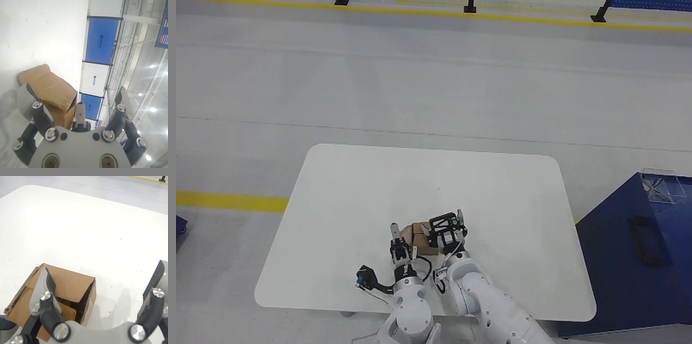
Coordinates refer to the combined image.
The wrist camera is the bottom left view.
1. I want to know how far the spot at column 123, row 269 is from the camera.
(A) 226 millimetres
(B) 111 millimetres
A
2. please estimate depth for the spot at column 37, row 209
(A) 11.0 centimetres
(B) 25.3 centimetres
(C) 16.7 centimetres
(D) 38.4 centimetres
D
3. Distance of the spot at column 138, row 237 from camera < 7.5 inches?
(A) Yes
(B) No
B
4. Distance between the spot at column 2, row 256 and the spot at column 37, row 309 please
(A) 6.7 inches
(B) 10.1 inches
B
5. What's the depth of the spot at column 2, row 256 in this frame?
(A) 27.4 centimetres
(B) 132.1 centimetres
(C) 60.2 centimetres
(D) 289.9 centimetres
A
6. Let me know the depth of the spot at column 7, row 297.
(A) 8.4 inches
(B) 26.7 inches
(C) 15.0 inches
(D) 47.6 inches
A
